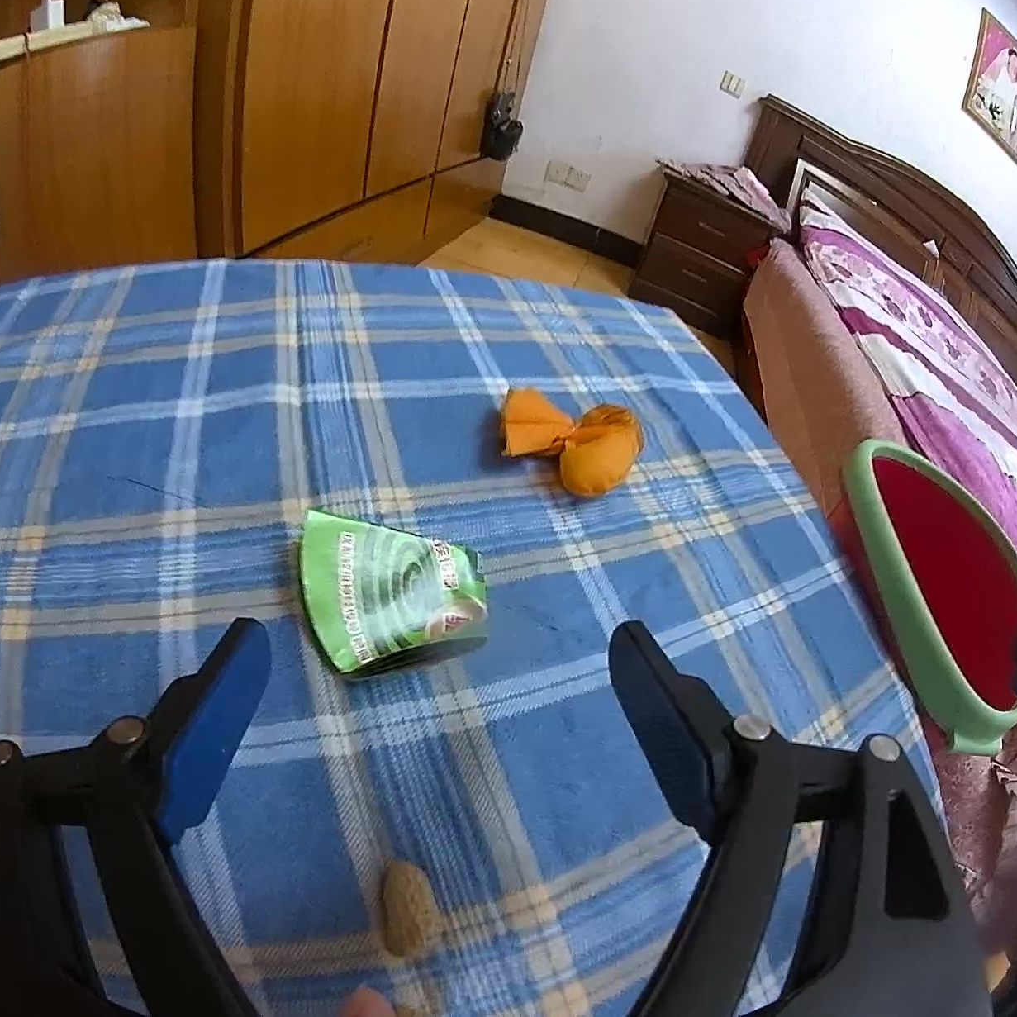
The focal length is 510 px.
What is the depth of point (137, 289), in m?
0.27
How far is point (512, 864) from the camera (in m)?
0.12
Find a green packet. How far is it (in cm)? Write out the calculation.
Location: (388, 597)
Edge pixels: (393, 529), (393, 668)
Size in pixels = 668 - 529 = 139 px
True size ≈ 4.6 cm
Distance = focal length * true size / size in pixels = 510 * 4.6 / 139 = 16.9 cm
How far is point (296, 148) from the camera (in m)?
0.70
